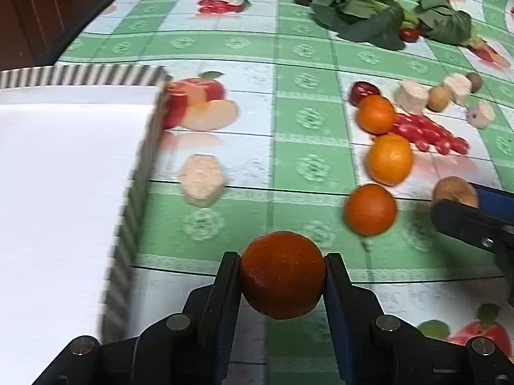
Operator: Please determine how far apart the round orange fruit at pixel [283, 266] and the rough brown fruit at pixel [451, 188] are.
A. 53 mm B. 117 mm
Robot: B
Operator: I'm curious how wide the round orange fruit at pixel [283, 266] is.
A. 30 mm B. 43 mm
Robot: A
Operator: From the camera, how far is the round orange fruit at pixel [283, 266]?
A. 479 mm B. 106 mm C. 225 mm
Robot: B
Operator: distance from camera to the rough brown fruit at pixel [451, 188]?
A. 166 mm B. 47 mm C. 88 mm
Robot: A
